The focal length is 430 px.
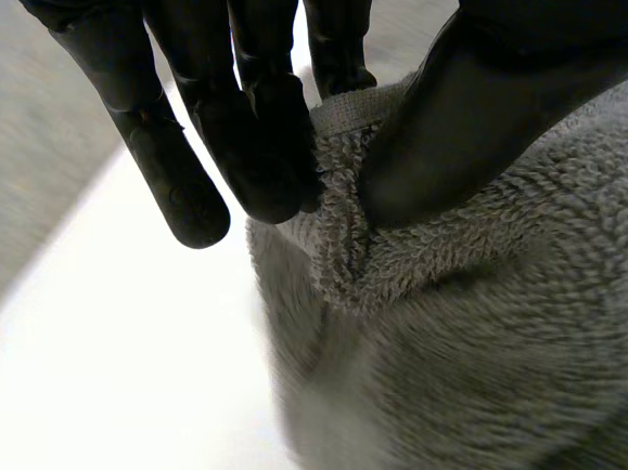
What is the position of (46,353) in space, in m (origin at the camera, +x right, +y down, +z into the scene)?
(-0.251, 0.111, 0.398)

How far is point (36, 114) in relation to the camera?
20.73 inches

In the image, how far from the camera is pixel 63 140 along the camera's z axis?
0.550 meters

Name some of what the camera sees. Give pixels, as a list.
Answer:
- towel [461, 336]

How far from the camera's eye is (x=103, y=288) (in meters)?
0.407

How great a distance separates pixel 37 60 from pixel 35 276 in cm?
26.3

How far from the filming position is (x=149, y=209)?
1.457ft

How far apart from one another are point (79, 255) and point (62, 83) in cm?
22.7

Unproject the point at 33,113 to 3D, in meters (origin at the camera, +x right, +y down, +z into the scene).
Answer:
(-0.344, -0.149, 0.525)

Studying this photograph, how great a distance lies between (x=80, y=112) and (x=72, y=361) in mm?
341

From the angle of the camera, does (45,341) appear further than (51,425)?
Yes

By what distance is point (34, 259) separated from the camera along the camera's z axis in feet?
1.823

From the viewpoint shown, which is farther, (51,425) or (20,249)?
(20,249)

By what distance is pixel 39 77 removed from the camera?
1.710 feet

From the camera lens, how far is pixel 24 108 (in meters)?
0.518

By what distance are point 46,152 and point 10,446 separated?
1.156 ft

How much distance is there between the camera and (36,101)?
0.524m
